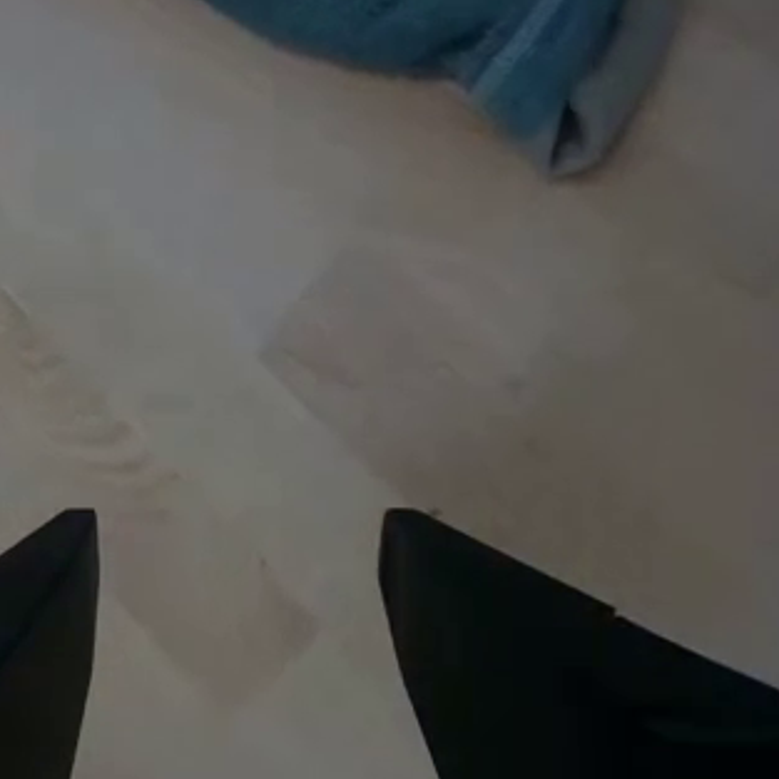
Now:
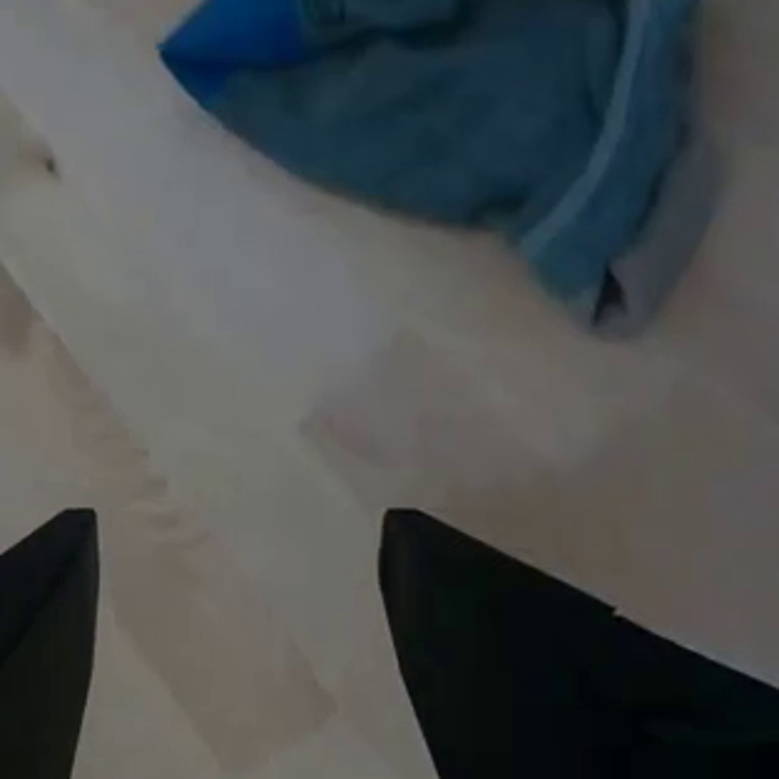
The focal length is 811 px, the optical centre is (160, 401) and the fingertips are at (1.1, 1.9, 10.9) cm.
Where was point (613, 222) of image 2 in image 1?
[571, 48]
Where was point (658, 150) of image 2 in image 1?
out of view
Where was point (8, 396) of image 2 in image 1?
out of view
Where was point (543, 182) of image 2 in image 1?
[499, 17]
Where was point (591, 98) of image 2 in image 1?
out of view
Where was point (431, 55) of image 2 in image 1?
out of view
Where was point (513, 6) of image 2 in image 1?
out of view
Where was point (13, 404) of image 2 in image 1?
out of view
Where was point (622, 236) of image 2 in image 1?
[582, 61]
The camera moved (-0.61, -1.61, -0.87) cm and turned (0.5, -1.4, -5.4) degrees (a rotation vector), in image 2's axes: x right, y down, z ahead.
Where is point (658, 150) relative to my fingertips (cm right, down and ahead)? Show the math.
Same point in image 1: out of view, so can't triangulate
Depth ~ 18.5 cm
Right of the camera ~ 11.5 cm
Down from the camera ~ -5.8 cm
Offset = (right, down, depth) - fingertips = (11.5, -5.8, 18.5) - (1.1, 1.9, 10.9) = (10.4, -7.7, 7.6) cm
Would the fingertips close on that exact spot? no
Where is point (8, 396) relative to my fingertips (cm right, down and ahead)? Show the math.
Same point in image 1: out of view, so can't triangulate
Depth ~ 29.3 cm
Right of the camera = (x - centre x) * depth / focal length = (8 - 160) * 29.3 / 811 = -5.5 cm
Down from the camera = (y - centre y) * depth / focal length = (396 - 401) * 29.3 / 811 = -0.2 cm
Offset = (right, down, depth) - fingertips = (-5.5, -0.2, 29.3) - (1.1, 1.9, 10.9) = (-6.6, -2.1, 18.4) cm
Would the fingertips close on that exact spot? no
